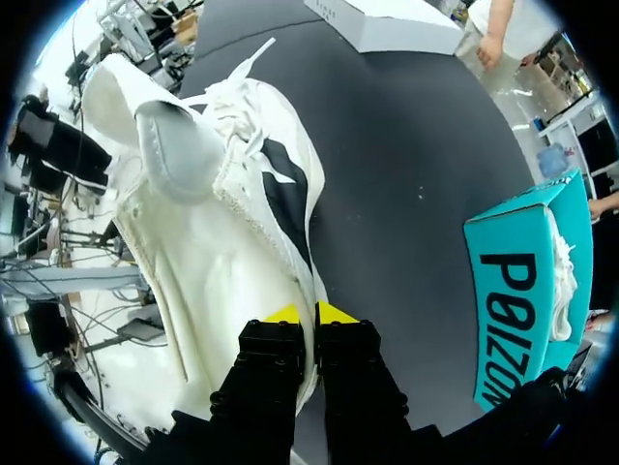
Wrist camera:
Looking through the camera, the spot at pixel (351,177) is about 26.9 centimeters away.
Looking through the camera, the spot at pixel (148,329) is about 62.5 centimeters away.
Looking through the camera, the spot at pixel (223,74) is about 31.4 centimeters away.
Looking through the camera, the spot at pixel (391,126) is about 27.4 centimeters away.
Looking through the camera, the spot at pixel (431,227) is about 25.4 centimeters away.
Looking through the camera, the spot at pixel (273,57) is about 30.9 centimeters away.
